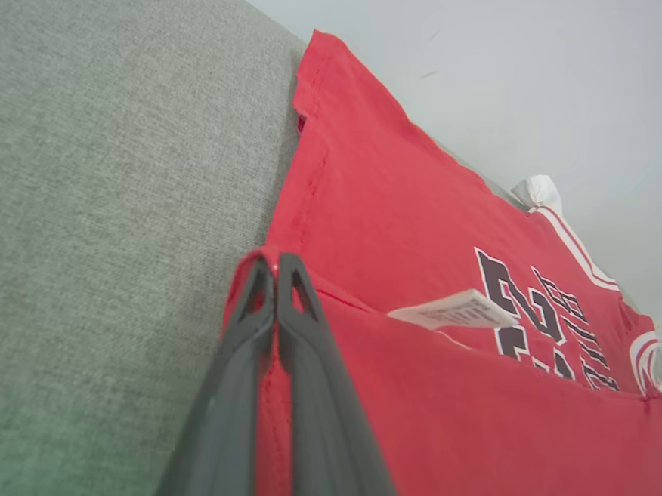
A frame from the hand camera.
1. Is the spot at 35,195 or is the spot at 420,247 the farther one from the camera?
The spot at 420,247, I'd say.
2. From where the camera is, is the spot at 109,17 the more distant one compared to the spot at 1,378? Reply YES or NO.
YES
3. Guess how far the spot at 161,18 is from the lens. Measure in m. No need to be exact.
0.17 metres.
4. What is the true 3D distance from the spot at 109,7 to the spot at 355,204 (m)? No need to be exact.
0.14 metres or so.
